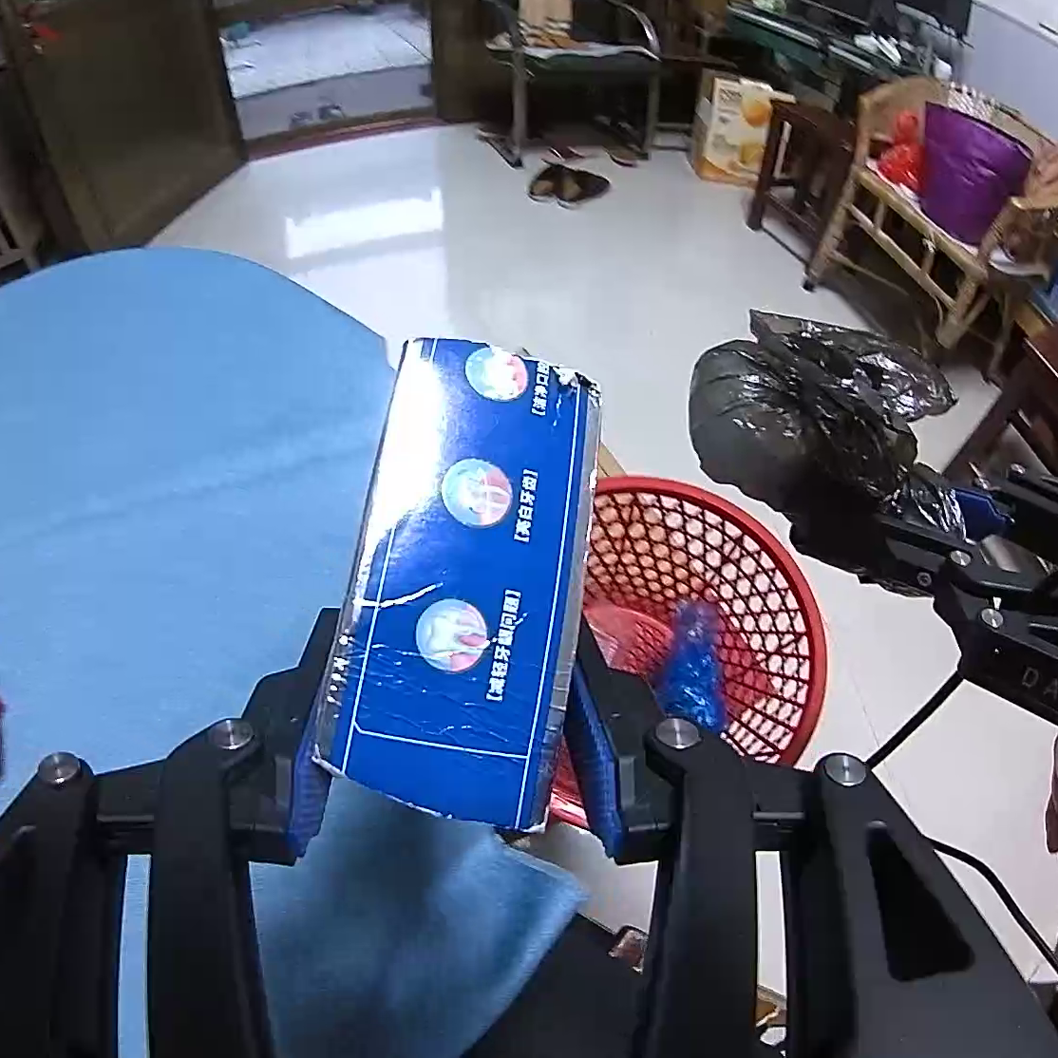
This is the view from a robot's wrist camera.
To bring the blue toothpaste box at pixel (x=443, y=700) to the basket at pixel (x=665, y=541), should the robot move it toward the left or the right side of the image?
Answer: right
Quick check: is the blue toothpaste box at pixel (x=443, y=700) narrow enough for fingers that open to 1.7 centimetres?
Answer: no
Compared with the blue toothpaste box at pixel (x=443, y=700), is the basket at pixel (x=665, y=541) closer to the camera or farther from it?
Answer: farther
